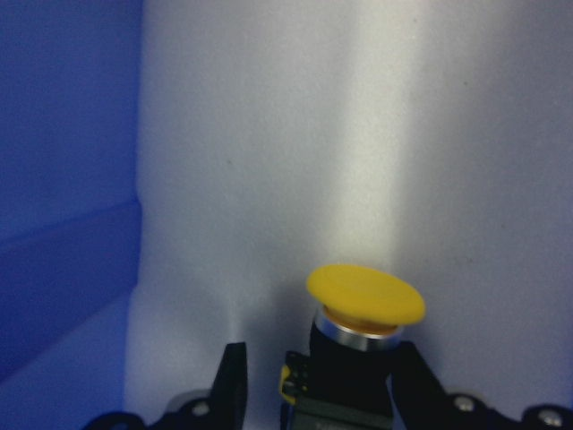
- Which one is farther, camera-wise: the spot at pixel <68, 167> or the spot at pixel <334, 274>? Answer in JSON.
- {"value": "spot at pixel <334, 274>"}
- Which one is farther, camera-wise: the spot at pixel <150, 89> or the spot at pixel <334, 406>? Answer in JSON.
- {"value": "spot at pixel <150, 89>"}
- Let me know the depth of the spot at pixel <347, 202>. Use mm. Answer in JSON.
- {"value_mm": 163}
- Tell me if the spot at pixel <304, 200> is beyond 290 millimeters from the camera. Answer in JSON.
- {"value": false}
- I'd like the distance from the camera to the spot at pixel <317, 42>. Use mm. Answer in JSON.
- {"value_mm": 156}
